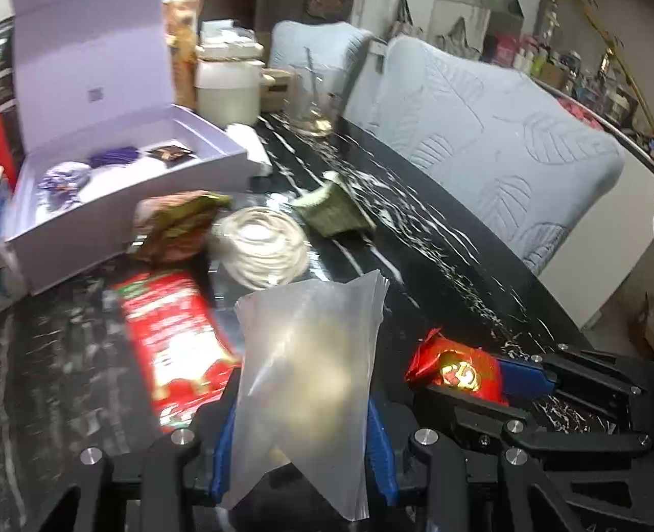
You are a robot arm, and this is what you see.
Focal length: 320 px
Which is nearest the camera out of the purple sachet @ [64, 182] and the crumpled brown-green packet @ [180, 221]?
the crumpled brown-green packet
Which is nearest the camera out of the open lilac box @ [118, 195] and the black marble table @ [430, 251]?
the open lilac box
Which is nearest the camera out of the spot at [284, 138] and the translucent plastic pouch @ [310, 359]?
the translucent plastic pouch @ [310, 359]
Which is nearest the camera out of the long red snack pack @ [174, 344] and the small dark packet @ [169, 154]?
the long red snack pack
